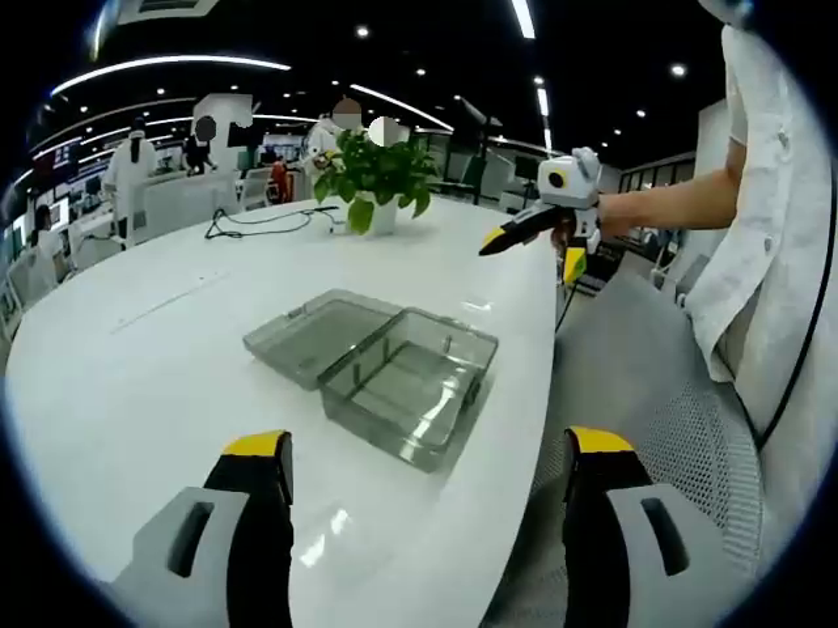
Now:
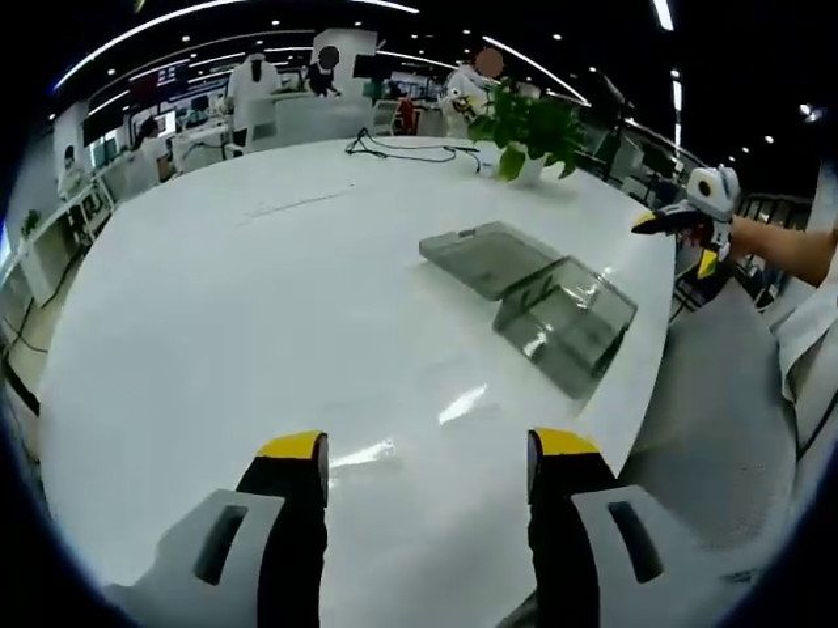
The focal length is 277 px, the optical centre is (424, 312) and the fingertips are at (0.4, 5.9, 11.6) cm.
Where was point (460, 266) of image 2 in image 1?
[283, 356]
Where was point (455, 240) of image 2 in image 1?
[283, 324]
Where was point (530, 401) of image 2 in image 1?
[379, 489]
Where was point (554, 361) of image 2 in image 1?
[402, 436]
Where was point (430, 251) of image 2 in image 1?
[256, 346]
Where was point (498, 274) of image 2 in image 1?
[323, 354]
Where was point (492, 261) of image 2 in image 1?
[324, 337]
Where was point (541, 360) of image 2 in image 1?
[385, 440]
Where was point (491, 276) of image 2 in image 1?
[312, 361]
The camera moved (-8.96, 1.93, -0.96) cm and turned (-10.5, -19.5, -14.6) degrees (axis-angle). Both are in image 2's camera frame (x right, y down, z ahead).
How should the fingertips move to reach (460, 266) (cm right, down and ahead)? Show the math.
Same point in image 1: (283, 356)
Lens distortion: too large to triangulate
Depth ≈ 29.1 cm
Right of the camera ≈ 3.8 cm
Down from the camera ≈ -5.0 cm
Offset = (right, down, depth) - fingertips = (3.8, -5.0, 29.1) - (0.4, 5.9, 11.6) = (3.4, -10.9, 17.5) cm
Between the fingers? no
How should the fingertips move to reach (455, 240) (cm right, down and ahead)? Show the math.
Same point in image 1: (283, 324)
Lens distortion: too large to triangulate
Depth ≈ 33.4 cm
Right of the camera ≈ 3.8 cm
Down from the camera ≈ -9.1 cm
Offset = (right, down, depth) - fingertips = (3.8, -9.1, 33.4) - (0.4, 5.9, 11.6) = (3.4, -15.0, 21.8) cm
Between the fingers? no
